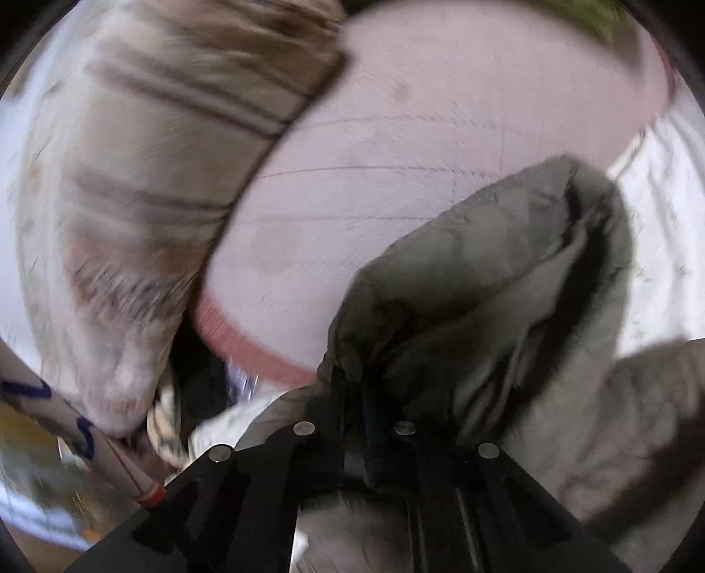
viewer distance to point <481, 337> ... 13.0cm.
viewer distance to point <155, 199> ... 11.9cm.
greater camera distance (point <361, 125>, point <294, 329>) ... Point <294, 329>.
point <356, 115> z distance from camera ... 14.4cm.
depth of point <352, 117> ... 14.5cm.
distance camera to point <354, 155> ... 15.4cm.
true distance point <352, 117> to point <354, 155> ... 2.8cm.
